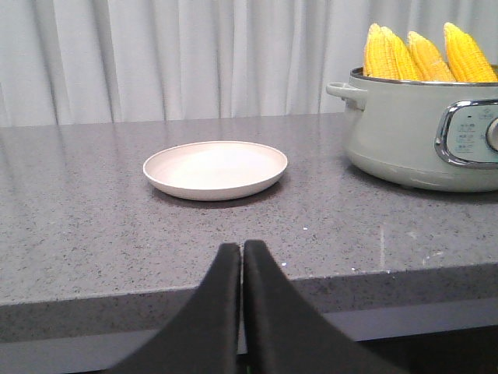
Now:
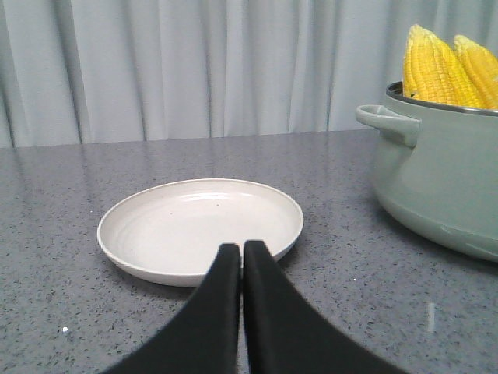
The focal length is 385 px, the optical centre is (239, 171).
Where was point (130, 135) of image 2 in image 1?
[153, 116]
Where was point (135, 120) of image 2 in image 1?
[157, 103]
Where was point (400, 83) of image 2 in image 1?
[362, 67]
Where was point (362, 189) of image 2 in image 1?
[337, 151]
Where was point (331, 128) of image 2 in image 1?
[321, 111]
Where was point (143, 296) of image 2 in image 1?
[177, 207]
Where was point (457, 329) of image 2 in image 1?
[380, 220]
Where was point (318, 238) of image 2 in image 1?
[298, 179]
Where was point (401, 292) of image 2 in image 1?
[350, 204]
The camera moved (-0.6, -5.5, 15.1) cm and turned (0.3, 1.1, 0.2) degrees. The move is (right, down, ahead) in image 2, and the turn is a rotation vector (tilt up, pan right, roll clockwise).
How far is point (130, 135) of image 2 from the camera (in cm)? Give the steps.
Same point in image 1: (153, 116)
Lens distortion: small
Corrected for the turn = (153, 116) rotated by (-0.3, -1.1, -0.2) degrees = (145, 118)
Shift in y = 118 - 135 = -17 px
Pixels from centre = 118 - 171 = -53 px
Depth = (focal length * move down - pixels from centre * move ahead) / shift = (385 * (-5.5) - (-53) * 15.1) / (-17) = (-2117.5 - (-800.3)) / (-17) = -1317.2 / (-17) = 77.5 cm
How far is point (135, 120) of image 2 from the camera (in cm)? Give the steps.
Same point in image 1: (157, 103)
Lens distortion: small
Corrected for the turn = (157, 103) rotated by (-0.3, -1.1, -0.2) degrees = (149, 105)
Shift in y = 105 - 120 = -15 px
Pixels from centre = 105 - 171 = -66 px
Depth = (focal length * move down - pixels from centre * move ahead) / shift = (385 * (-5.5) - (-66) * 15.1) / (-15) = (-2117.5 - (-996.6)) / (-15) = -1120.9 / (-15) = 74.7 cm
